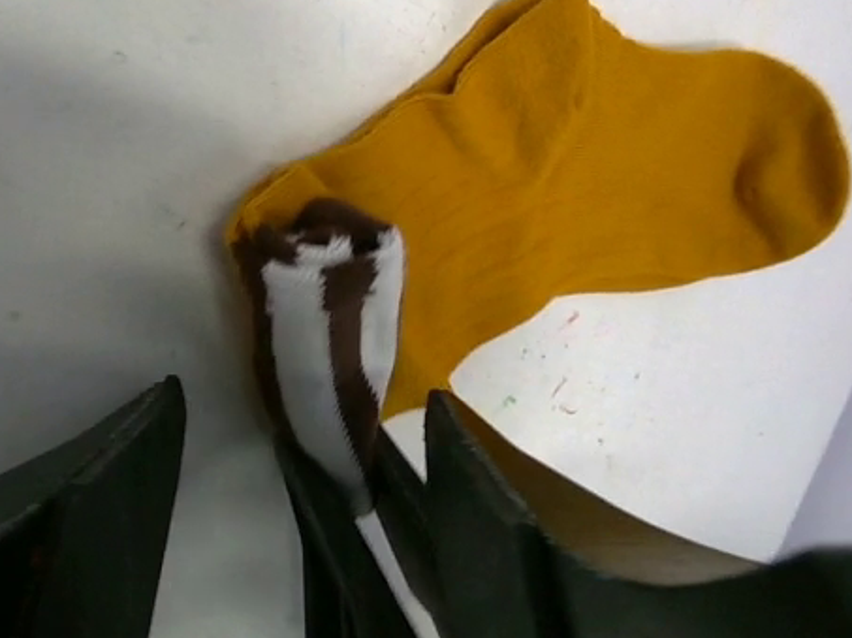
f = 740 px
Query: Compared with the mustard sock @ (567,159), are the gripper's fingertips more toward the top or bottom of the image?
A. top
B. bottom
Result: B
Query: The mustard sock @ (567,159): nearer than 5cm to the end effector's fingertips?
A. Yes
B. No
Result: B
